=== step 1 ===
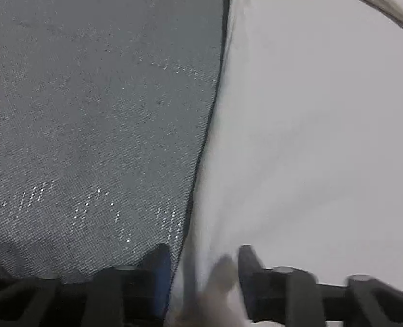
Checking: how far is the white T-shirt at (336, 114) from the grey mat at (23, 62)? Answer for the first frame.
21.5 cm
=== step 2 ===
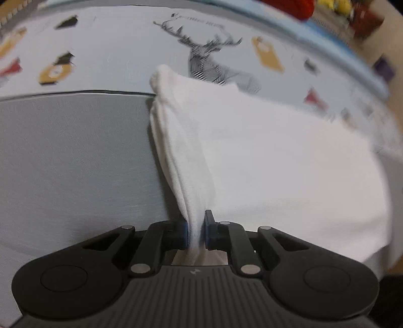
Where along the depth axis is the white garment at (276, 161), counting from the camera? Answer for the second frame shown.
20.2 cm
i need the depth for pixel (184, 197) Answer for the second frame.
14.4 cm
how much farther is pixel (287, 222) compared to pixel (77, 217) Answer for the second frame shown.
3.5 cm
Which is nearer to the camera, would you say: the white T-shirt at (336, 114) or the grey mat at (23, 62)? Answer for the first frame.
the grey mat
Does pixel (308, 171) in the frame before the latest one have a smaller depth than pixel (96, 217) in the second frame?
no
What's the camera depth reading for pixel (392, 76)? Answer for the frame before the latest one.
29.9 cm
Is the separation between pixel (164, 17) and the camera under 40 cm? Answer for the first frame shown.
yes
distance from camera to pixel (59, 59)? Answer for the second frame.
20.1 cm
